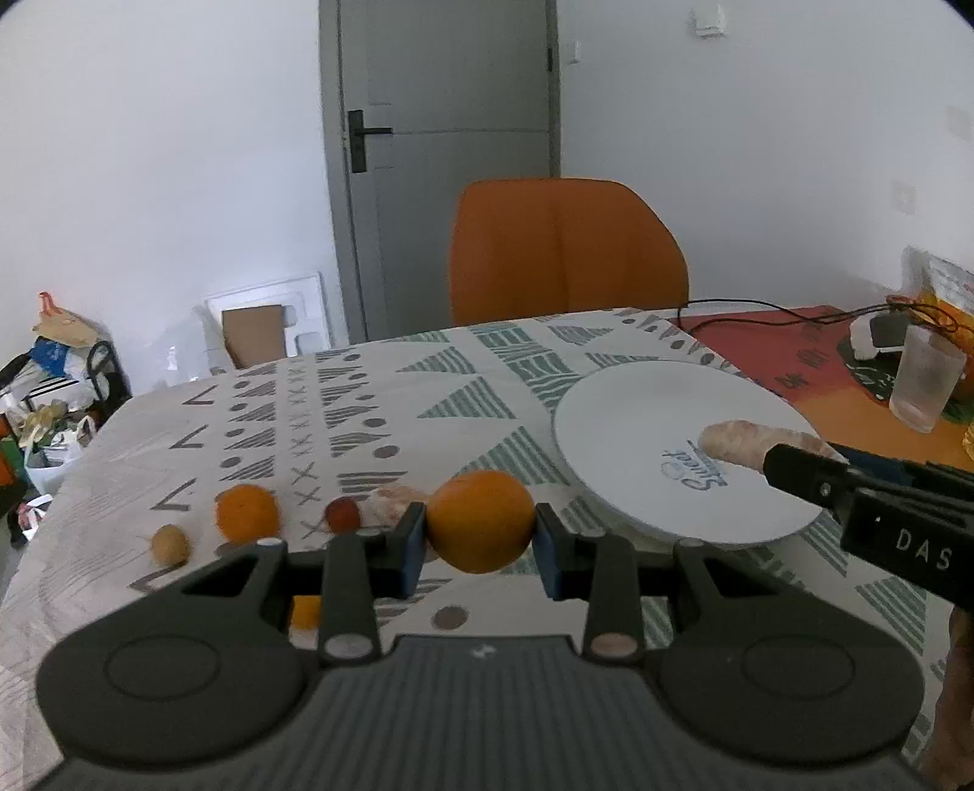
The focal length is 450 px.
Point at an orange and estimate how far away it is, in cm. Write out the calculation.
Position in the image: (481, 515)
Endpoints: (480, 471), (480, 572)
Span in pixels = 572 - 471 = 101 px
Real span ≈ 3.2 cm
Depth = focal length × real span / span in pixels = 450 × 3.2 / 101 = 14.3 cm
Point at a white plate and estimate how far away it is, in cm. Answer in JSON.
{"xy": [630, 424], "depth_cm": 33.3}
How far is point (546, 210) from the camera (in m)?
0.770
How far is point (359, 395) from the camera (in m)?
0.402
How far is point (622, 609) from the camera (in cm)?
7.0
